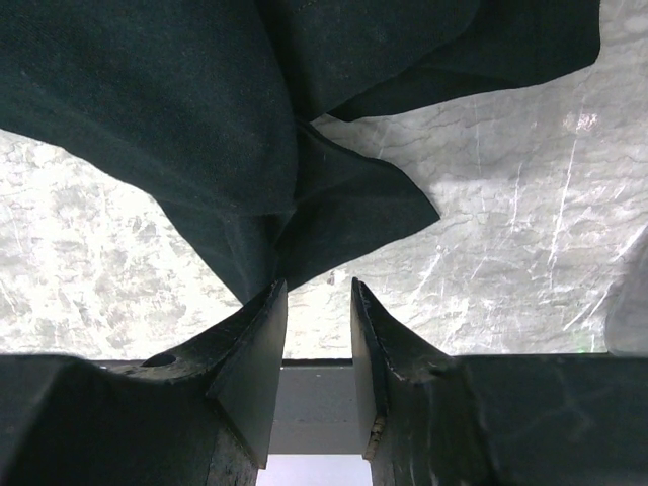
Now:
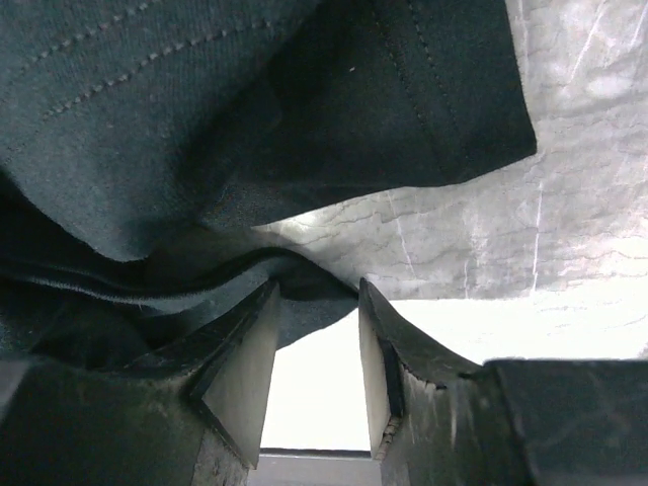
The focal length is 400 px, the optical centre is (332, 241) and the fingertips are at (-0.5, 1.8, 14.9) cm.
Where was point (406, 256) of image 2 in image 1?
[477, 158]
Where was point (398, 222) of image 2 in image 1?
[477, 127]
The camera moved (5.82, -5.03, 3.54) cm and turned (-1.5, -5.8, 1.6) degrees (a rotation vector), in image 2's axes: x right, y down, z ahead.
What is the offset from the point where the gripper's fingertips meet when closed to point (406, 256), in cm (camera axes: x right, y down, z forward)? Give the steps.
Same point in image 1: (477, 158)
Lens distortion: small
With the camera's turn undone = (477, 158) rotated by (1.5, 5.8, -1.6) degrees = (523, 138)
Shift in y = 138 - 256 = -118 px
Pixels from centre = 138 - 241 = -103 px
Depth = (focal length * move down - pixels from centre * move ahead) / shift = (400 * (-5.03) - (-103) * 3.54) / (-118) = (-2012 - (-364.62)) / (-118) = -1647.38 / (-118) = 14.0 cm
Right of the camera = (x - centre x) * depth / focal length = (406 - 332) * 14.0 / 400 = 2.6 cm
Down from the camera = (y - centre y) * depth / focal length = (256 - 241) * 14.0 / 400 = 0.5 cm
Offset = (right, down, depth) - fingertips = (2.6, 0.5, 14.0) - (-0.5, 1.8, 14.9) = (3.1, -1.3, -0.9) cm
Between the fingers? maybe
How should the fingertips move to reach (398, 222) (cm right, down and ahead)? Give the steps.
Same point in image 1: (477, 127)
Lens distortion: small
With the camera's turn undone = (477, 127) rotated by (1.5, 5.8, -1.6) degrees = (523, 106)
Shift in x = 523 - 398 = 125 px
Pixels from centre = 523 - 332 = 191 px
Depth = (focal length * move right - pixels from centre * move ahead) / shift = (400 * 5.82 - 191 * 3.54) / 125 = (2328 - 676.14) / 125 = 1651.86 / 125 = 13.2 cm
Right of the camera = (x - centre x) * depth / focal length = (398 - 332) * 13.2 / 400 = 2.2 cm
Down from the camera = (y - centre y) * depth / focal length = (222 - 241) * 13.2 / 400 = -0.6 cm
Offset = (right, down, depth) - fingertips = (2.2, -0.6, 13.2) - (-0.5, 1.8, 14.9) = (2.7, -2.4, -1.7) cm
Between the fingers? no
